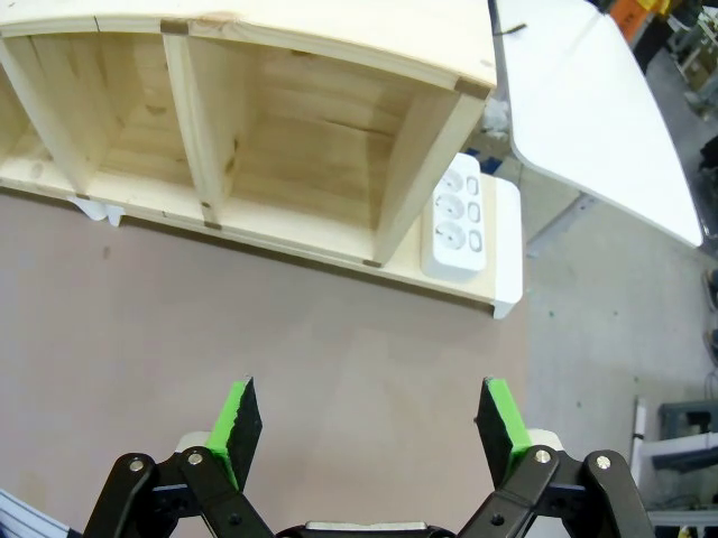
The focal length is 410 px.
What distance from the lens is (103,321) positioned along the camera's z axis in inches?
17.18

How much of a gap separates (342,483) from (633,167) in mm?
922

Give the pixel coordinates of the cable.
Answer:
(515, 29)

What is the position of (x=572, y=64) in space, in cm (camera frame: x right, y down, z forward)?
(59.9, -60.1, 92.0)

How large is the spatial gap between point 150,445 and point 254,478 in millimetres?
126

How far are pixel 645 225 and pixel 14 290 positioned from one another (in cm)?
278.9

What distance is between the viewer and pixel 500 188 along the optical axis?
56.9 centimetres

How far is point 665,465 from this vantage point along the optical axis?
4.585 ft

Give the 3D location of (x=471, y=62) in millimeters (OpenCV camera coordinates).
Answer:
(70, -134, 221)

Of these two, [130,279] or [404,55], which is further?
[130,279]

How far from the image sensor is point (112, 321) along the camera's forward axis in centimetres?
43.9

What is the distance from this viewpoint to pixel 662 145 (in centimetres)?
89.3

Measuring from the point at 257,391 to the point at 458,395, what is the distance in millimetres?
248

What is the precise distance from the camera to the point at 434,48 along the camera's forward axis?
8.64 inches

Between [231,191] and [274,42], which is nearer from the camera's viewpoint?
[274,42]

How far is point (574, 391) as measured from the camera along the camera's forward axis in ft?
4.962

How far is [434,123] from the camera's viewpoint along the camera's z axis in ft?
0.946

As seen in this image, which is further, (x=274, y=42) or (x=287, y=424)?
(x=287, y=424)
